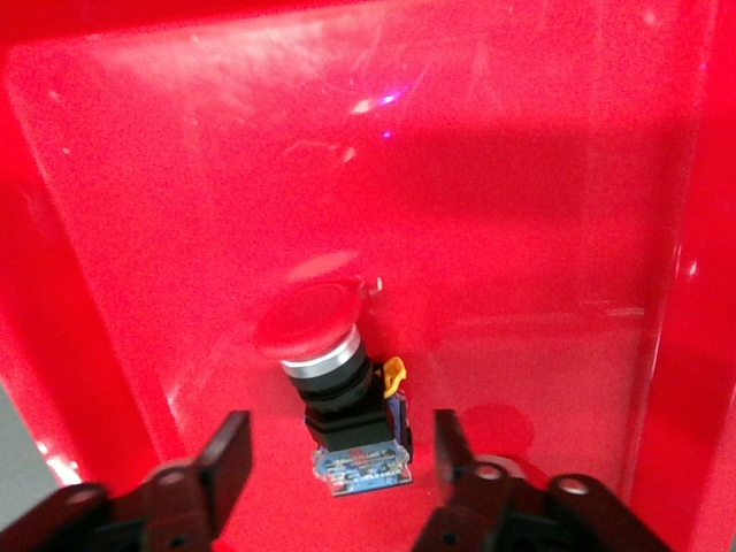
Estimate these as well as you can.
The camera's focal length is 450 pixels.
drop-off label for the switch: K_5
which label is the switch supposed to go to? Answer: it goes to K_5
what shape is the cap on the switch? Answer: it's round and wide, like a mushroom top.
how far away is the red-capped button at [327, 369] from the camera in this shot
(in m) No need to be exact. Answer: 0.14
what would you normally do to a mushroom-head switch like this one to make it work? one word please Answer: press
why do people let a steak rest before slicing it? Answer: resting helps the meat hold on to its juices when it's cut.
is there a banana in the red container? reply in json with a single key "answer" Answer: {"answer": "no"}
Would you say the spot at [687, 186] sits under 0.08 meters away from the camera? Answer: no
